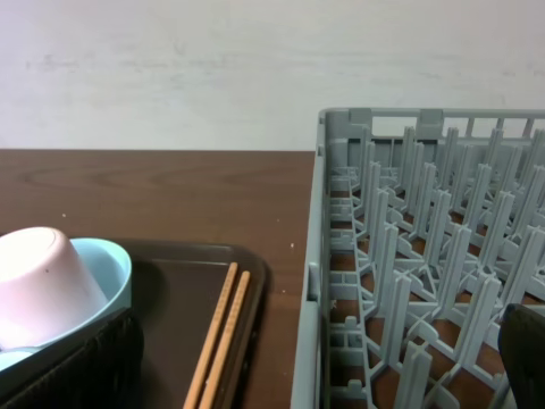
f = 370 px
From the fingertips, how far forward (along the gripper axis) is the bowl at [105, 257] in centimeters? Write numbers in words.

nineteen centimetres

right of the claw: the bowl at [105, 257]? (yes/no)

no

